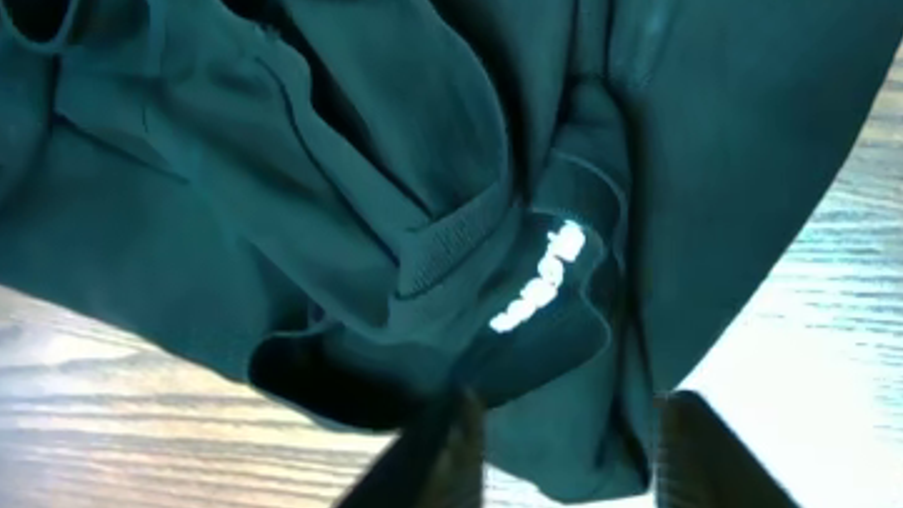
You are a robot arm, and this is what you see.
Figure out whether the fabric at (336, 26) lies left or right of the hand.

For the fabric at (336, 26), it's left.

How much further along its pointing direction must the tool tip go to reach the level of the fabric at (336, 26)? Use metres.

About 0.140m.

